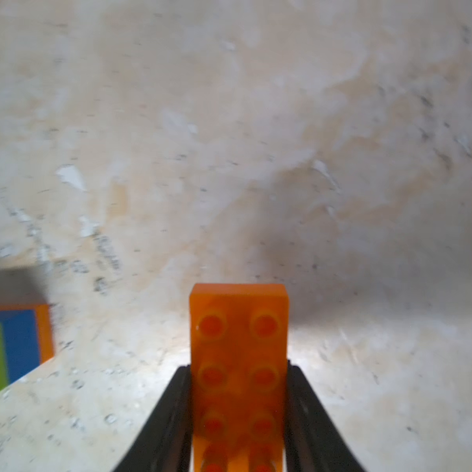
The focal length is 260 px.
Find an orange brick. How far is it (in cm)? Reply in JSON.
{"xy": [238, 313], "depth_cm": 7.8}
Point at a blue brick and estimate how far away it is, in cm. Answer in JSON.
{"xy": [18, 320], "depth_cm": 14.1}
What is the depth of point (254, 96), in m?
0.14
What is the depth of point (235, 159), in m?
0.14
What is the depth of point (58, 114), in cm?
15.3
